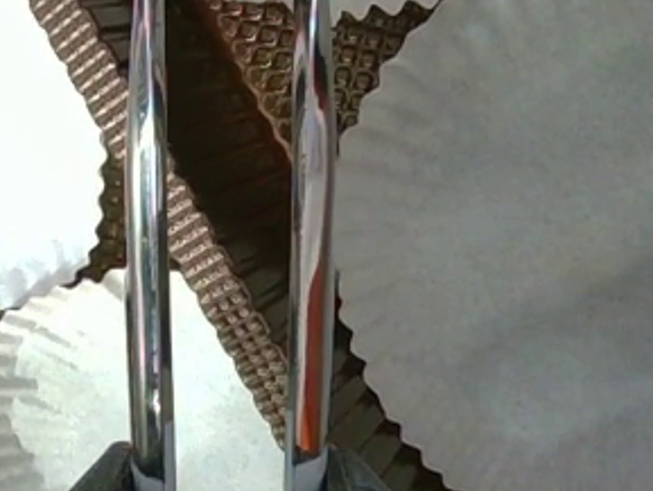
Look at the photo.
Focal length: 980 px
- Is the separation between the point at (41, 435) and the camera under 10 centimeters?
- nope
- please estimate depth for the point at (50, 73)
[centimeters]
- 20.4 centimeters
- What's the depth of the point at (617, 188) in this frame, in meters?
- 0.168 meters
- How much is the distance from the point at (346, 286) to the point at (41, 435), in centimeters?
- 9.3 centimeters
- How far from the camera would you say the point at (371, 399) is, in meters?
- 0.175 meters
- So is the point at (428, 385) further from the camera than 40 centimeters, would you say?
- nope
